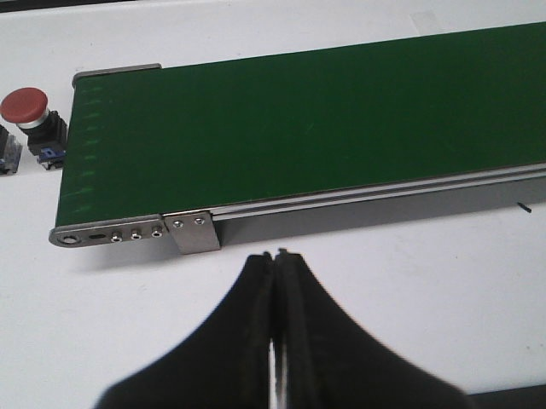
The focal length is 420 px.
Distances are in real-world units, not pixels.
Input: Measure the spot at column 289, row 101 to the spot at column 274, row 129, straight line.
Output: Roughly 33 millimeters
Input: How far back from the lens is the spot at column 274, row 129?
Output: Roughly 342 millimeters
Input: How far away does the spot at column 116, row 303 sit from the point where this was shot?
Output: Roughly 342 millimeters
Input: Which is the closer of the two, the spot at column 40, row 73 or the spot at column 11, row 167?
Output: The spot at column 11, row 167
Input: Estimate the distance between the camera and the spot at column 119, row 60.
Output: Roughly 487 millimeters
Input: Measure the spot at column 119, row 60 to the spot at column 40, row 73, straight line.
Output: Roughly 89 millimeters
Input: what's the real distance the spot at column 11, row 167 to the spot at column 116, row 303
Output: Roughly 180 millimeters
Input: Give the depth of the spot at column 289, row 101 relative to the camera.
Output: Roughly 357 millimeters
